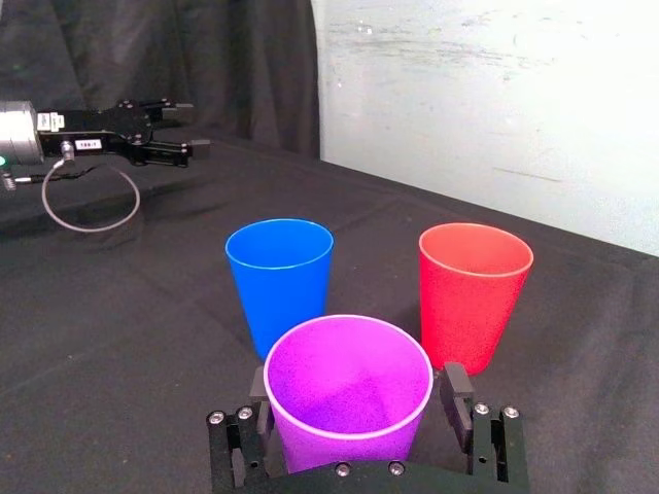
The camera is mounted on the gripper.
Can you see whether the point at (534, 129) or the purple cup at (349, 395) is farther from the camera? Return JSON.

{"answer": "point at (534, 129)"}

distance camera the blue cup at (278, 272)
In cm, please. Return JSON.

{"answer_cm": 21.6}

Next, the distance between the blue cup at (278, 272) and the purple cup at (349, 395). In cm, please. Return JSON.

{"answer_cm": 7.3}

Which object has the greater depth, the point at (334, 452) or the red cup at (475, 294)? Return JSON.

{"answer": "red cup at (475, 294)"}

